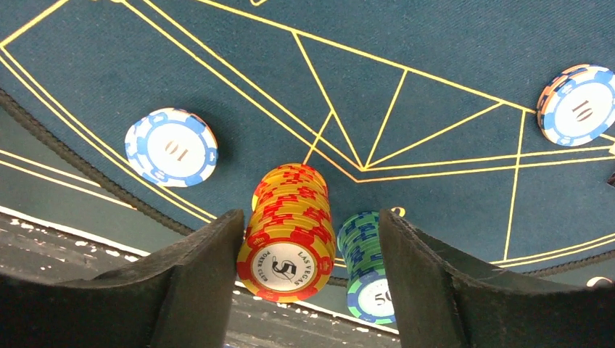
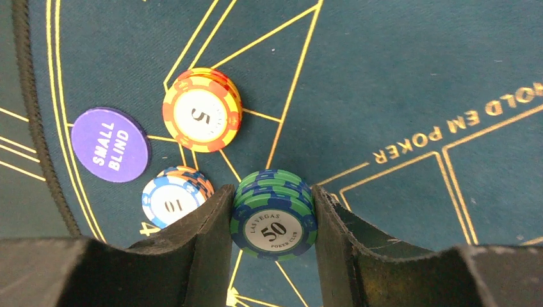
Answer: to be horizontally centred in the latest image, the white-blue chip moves right.
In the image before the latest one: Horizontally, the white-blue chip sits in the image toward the left.
